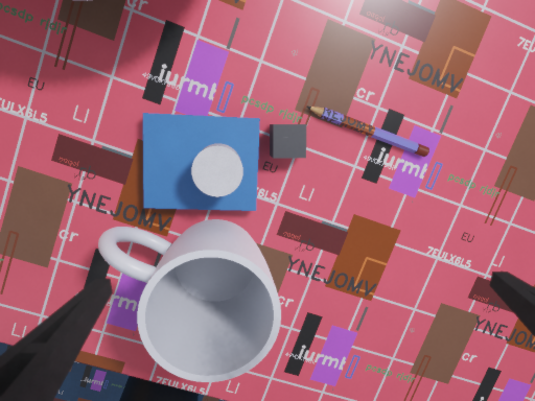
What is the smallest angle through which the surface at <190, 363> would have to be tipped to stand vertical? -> 0 degrees.
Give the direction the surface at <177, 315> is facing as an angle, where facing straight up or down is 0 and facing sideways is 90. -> 86 degrees.
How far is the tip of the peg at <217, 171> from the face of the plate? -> 3.1 cm.
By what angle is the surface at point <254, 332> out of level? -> 89 degrees.
